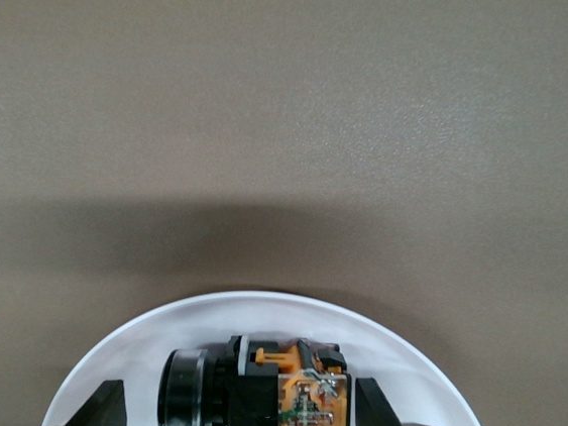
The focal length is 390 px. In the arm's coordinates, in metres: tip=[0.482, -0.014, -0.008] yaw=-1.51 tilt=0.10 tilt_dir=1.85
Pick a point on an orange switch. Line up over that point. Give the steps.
Orange switch: pixel (256, 402)
Where the gripper would land: (239, 386)
Error right in the picture ≈ 0.011 m
Error up in the picture ≈ 0.009 m, ignoring height (the point only appears below the landing spot because of the viewpoint)
Picture right, in the arm's axes = (cos(yaw), sin(yaw)) = (cos(-1.51), sin(-1.51)) = (0.061, -0.998)
Picture up, in the arm's axes = (-sin(yaw), cos(yaw)) = (0.998, 0.061)
Move = error right × picture right + error up × picture up = 0.011 × (0.061, -0.998) + 0.009 × (0.998, 0.061) = (0.010, -0.010) m
Goal = tip + move = (0.482, -0.014) + (0.010, -0.010) = (0.492, -0.024) m
Distance to move = √(0.010² + (-0.010)²) = 0.014 m
Lined up before the move (within 0.02 m)? 0.014 < 0.02, so yes
